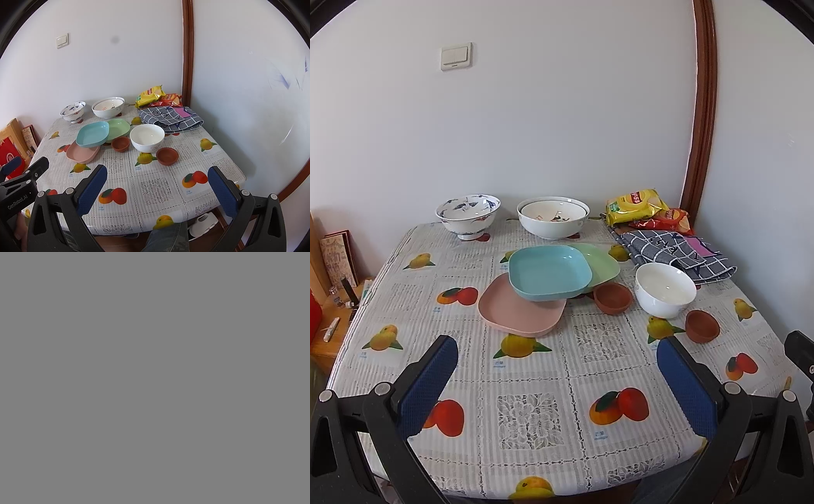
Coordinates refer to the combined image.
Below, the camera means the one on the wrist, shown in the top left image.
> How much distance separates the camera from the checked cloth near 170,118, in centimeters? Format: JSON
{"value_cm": 55.7}
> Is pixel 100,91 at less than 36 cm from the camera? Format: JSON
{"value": false}
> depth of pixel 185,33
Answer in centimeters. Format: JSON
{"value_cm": 56.7}
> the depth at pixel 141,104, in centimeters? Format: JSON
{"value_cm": 67.3}
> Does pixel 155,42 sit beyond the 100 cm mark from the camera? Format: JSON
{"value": false}
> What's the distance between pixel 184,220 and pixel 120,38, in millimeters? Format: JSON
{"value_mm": 895}
